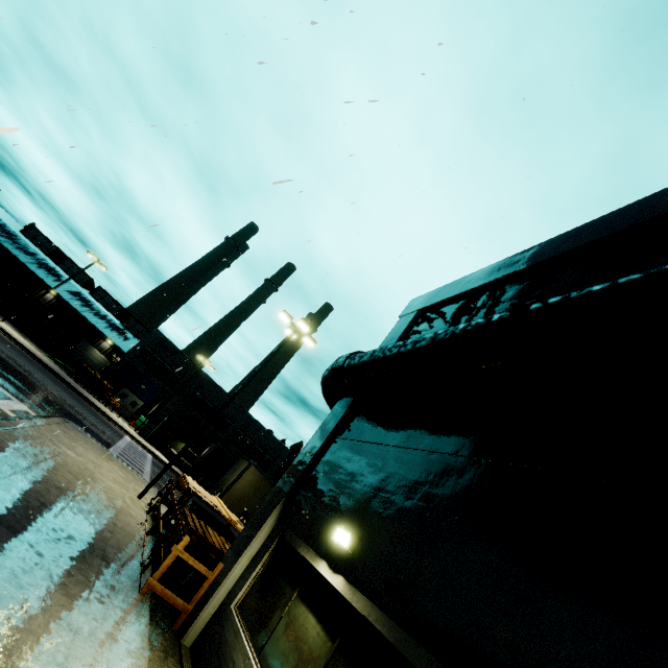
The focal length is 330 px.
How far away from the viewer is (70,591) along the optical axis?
519 centimetres

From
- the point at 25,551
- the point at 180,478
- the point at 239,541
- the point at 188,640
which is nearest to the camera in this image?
the point at 25,551

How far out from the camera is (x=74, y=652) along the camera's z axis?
4223 millimetres

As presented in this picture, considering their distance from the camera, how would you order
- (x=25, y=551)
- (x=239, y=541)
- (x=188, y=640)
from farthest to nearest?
(x=239, y=541) → (x=188, y=640) → (x=25, y=551)

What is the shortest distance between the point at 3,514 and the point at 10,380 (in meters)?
13.7

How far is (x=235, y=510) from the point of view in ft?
61.4

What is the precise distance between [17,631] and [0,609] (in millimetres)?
362

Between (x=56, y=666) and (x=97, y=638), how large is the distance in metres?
1.01

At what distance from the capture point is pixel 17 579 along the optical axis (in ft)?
15.0

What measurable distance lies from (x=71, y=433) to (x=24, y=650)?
1259 cm

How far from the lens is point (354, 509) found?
6.08 meters

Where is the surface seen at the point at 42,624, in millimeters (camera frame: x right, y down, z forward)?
(-3695, 3682, 4230)

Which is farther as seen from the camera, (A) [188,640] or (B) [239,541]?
(B) [239,541]

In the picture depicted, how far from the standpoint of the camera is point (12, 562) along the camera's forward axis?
4.80 meters

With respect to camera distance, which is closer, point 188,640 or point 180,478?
point 188,640

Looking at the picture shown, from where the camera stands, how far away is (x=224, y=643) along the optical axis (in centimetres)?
586

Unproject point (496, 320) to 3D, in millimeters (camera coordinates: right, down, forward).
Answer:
(2377, -191, 4891)

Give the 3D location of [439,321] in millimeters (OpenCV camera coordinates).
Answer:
(3068, -348, 9672)

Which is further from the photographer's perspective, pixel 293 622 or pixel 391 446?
pixel 391 446

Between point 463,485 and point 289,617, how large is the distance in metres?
3.60

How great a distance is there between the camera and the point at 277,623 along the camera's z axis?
5.47m

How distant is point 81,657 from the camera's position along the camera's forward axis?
4254 mm

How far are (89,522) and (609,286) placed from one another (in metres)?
10.9
